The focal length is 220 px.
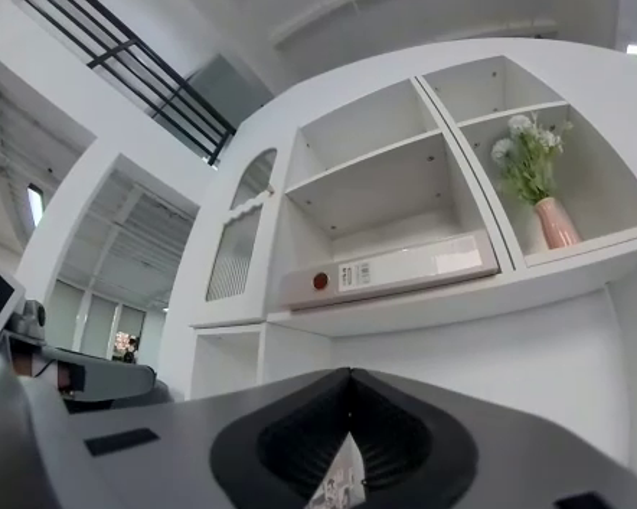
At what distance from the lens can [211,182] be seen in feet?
6.859

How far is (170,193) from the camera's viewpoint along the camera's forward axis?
70.99 inches

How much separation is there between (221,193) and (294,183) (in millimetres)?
1292

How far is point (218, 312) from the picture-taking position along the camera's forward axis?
0.491 metres

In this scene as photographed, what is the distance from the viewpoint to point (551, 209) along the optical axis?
25.3cm

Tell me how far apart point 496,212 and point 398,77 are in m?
1.317

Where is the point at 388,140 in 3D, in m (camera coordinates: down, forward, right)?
(-0.420, 0.718, 0.243)

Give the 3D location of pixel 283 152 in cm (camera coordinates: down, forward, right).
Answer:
(-32.4, 66.6, -11.7)

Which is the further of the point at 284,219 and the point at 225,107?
the point at 225,107

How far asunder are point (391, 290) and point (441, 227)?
0.374 meters

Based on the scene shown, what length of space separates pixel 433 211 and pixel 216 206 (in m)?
1.512

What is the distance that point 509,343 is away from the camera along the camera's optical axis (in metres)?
0.330

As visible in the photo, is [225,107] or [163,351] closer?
[163,351]

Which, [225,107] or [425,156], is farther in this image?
[225,107]

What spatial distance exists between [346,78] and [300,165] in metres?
1.377

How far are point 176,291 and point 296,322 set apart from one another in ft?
4.287

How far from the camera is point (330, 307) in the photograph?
1.088 feet

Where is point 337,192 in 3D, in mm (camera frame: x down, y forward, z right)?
(-160, 549, 48)

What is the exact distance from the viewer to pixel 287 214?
55.3 cm

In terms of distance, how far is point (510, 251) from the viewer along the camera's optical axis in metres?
0.214

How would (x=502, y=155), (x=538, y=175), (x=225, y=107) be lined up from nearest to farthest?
1. (x=538, y=175)
2. (x=502, y=155)
3. (x=225, y=107)

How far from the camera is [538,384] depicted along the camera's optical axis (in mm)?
259

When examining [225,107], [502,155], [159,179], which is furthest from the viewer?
[225,107]
